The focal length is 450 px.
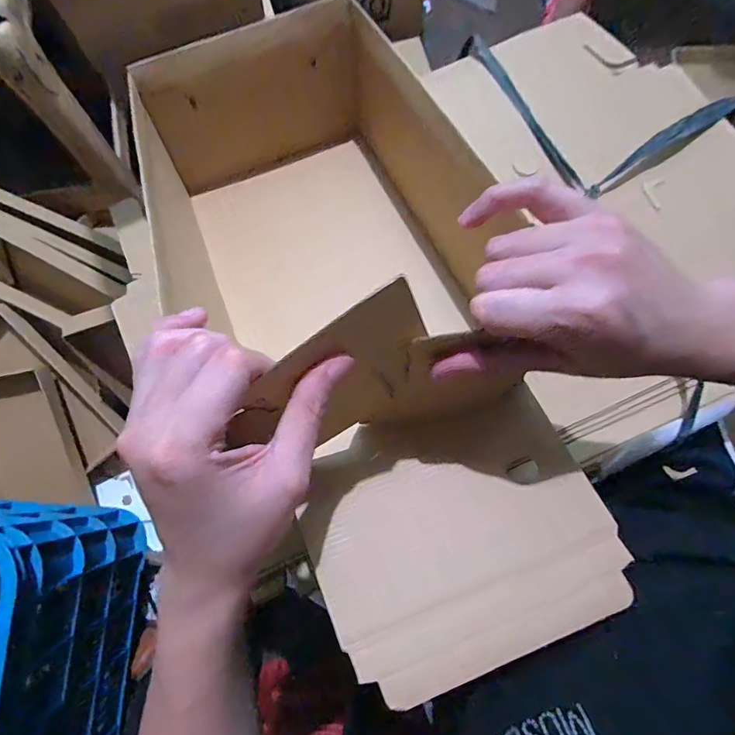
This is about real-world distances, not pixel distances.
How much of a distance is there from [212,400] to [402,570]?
18.9 cm

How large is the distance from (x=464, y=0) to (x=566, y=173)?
3.774 ft

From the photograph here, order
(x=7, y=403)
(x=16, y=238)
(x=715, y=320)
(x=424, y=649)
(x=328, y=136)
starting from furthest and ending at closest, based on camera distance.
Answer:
(x=7, y=403)
(x=16, y=238)
(x=328, y=136)
(x=424, y=649)
(x=715, y=320)

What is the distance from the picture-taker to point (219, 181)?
466 mm

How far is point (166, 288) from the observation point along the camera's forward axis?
26.9 centimetres

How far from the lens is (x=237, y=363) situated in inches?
7.55

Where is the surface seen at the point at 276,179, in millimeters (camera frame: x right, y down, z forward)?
(-98, -193, 477)

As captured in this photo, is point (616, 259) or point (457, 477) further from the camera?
point (457, 477)

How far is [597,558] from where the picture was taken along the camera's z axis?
0.968 feet

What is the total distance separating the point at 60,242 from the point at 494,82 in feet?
2.617

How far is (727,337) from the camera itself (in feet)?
0.806

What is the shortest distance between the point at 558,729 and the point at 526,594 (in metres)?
0.084

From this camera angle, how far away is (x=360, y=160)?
47.4 centimetres

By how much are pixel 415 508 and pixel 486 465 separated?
62 millimetres

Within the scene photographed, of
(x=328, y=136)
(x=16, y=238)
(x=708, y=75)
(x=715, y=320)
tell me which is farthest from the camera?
(x=708, y=75)

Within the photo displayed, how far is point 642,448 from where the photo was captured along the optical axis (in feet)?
1.355

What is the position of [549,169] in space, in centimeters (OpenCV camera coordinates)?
(18.2, -19.8, 48.6)

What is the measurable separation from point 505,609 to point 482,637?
2.4 cm

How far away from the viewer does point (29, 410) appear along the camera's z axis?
3.114ft

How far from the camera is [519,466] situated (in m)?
0.327

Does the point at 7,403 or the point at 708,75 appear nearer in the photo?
the point at 7,403

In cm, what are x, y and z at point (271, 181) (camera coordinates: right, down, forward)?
(-10.2, -19.0, 47.5)

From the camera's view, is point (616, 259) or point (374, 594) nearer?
point (616, 259)
